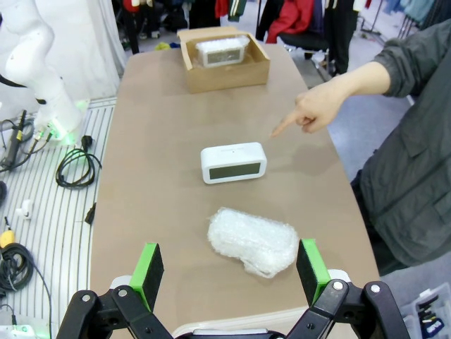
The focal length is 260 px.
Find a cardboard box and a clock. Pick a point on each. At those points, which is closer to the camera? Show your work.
Cardboard box: pixel (251, 72), depth ≈ 71.1 cm
Clock: pixel (238, 162), depth ≈ 51.7 cm
Comparison: 51.7 < 71.1
Closer: clock
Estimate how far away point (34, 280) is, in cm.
54.0
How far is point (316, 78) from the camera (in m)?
2.270
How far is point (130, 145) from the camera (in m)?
0.626
